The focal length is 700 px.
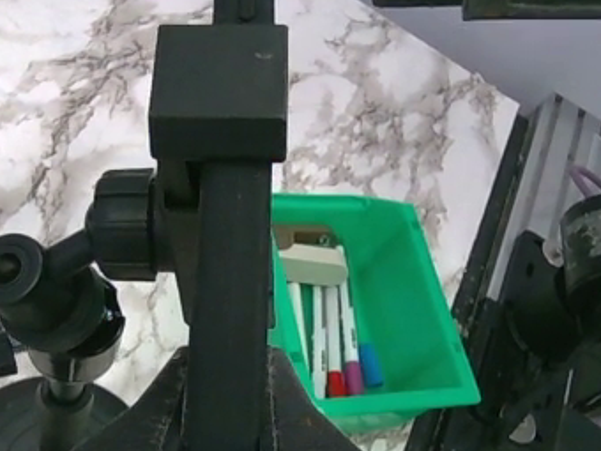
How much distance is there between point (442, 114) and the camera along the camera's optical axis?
68.1 cm

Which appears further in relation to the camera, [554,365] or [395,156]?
[395,156]

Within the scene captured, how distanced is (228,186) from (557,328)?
45.1cm

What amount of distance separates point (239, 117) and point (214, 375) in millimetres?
42

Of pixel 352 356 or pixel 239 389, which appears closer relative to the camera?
pixel 239 389

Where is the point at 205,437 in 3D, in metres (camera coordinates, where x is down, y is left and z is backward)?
(0.029, 0.013, -0.093)

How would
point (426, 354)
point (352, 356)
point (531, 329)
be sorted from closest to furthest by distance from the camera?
point (426, 354) → point (352, 356) → point (531, 329)

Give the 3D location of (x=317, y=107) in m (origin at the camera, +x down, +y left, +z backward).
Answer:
(-0.102, -0.014, -0.616)

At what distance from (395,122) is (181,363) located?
1.782ft

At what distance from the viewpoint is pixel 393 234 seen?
485 millimetres

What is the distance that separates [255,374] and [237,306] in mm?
11

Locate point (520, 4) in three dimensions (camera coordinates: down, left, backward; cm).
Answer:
(-6.5, -6.5, -21.2)

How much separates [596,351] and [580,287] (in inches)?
6.14

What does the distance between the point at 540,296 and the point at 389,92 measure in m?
0.246

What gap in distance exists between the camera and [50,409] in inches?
10.56

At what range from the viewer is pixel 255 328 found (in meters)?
0.104

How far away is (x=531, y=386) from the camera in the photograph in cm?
52.8

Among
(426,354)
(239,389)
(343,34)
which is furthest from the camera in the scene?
(343,34)

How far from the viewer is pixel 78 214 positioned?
46.3cm

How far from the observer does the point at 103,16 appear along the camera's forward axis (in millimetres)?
573

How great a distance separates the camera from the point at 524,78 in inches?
30.07

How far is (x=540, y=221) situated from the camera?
25.57 inches

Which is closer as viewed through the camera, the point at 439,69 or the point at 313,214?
the point at 313,214
